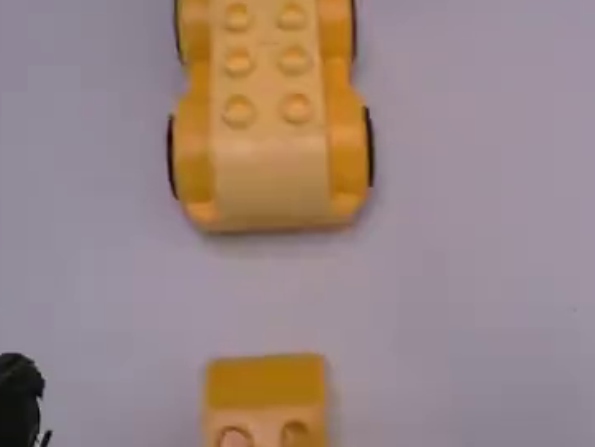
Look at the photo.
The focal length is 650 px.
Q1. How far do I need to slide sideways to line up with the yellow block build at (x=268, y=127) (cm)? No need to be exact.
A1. That's 2 centimetres to the left.

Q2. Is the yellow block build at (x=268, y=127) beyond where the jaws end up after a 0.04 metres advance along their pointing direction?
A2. yep

